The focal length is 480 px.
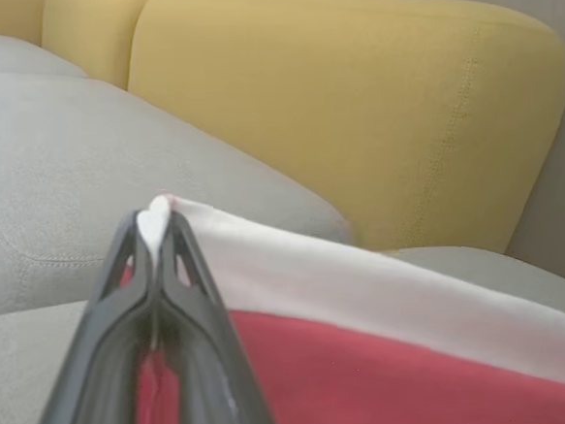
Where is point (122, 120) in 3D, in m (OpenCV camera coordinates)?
(-0.329, -0.192, 0.946)

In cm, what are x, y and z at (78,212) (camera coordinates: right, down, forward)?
(-24.6, 0.3, 54.4)

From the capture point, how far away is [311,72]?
907 millimetres

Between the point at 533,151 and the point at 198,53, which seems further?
the point at 198,53

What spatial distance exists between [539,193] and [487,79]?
31.0 cm

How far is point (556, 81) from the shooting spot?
83.3 cm

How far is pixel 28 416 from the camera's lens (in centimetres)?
24.1

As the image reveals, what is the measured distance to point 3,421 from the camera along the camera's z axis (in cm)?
23.4

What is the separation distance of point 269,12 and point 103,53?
86.5 cm

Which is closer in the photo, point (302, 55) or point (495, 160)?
point (495, 160)

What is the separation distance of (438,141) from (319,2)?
38.6cm

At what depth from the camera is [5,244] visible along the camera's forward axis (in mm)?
486

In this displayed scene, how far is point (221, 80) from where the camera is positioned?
1.120 metres

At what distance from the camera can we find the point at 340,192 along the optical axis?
87.0 cm

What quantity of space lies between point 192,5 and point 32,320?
1.110m

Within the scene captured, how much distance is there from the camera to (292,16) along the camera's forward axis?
961 millimetres

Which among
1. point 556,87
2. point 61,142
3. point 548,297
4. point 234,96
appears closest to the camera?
point 548,297
